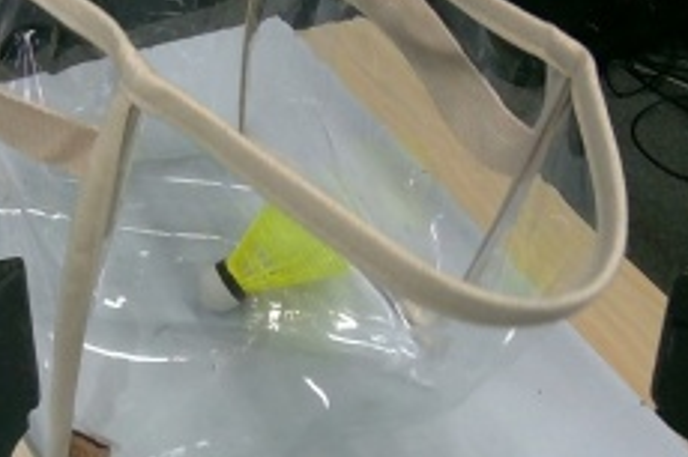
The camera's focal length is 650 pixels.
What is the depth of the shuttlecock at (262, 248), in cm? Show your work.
True span ≈ 3.8 cm
Opposite edges: (255, 223), (275, 288)
Apparent span = √((275 - 255)² + (288 - 223)²) = 68 px
Depth = focal length · true span / apparent span = 650 · 3.8 / 68 = 36.3 cm
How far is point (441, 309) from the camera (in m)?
0.14
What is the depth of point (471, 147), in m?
0.26
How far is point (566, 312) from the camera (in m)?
0.14
